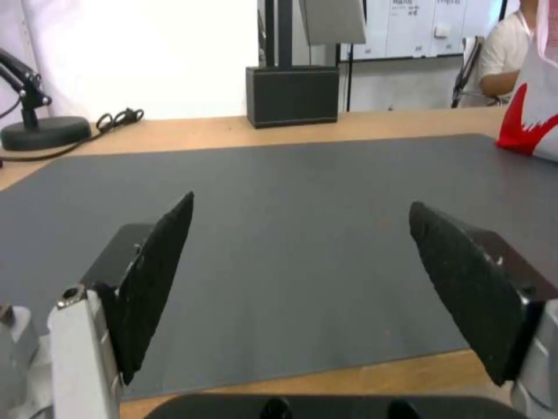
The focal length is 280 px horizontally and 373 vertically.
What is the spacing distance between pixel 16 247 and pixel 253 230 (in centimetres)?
22.9

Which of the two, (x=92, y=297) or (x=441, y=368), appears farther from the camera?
(x=441, y=368)

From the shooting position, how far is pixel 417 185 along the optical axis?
375mm

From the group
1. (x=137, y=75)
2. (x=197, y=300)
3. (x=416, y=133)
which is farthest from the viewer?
(x=137, y=75)

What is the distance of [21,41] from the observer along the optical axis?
63.3 cm

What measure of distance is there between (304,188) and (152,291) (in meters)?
0.292

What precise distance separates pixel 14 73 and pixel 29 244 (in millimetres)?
423

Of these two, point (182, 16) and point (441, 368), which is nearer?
point (441, 368)

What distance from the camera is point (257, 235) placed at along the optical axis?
0.933ft

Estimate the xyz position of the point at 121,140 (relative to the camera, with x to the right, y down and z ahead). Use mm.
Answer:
(-322, -107, 576)

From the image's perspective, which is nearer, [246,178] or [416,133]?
[246,178]

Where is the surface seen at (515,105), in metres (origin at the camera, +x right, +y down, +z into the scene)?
(0.385, -0.128, 0.454)

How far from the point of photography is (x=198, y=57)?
0.720 meters

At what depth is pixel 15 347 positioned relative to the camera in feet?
0.233

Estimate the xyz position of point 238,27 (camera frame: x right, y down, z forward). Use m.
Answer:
(-0.100, -0.345, 0.711)

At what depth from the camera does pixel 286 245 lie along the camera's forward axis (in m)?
0.270

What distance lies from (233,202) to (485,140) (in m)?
0.515

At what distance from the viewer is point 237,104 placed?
2.510 ft

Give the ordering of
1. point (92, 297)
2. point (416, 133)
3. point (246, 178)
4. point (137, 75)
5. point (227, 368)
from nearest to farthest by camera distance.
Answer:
point (92, 297)
point (227, 368)
point (246, 178)
point (416, 133)
point (137, 75)

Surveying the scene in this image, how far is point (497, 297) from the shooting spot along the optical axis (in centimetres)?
8.1

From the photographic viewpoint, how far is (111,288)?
0.077 m

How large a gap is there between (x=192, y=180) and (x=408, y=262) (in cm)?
28.4

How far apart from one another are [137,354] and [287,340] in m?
0.113
